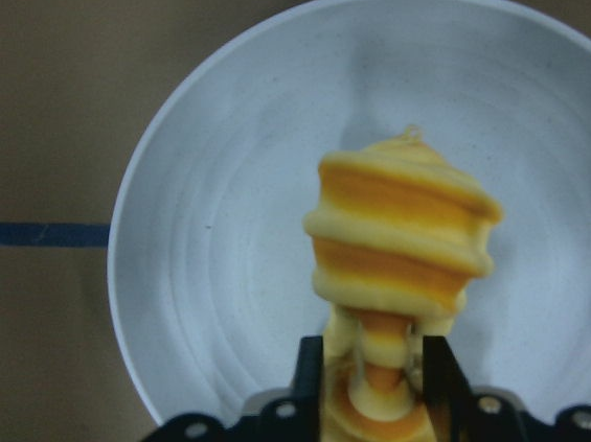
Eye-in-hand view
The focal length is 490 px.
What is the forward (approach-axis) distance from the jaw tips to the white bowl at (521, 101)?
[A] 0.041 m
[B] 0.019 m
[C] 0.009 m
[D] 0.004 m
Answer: [B]
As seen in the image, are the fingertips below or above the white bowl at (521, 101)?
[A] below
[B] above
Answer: [A]
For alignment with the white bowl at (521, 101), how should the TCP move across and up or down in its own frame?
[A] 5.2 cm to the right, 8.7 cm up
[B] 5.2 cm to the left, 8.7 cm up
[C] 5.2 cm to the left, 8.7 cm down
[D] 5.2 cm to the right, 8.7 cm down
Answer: [A]
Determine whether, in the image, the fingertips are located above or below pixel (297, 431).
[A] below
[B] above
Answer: [B]
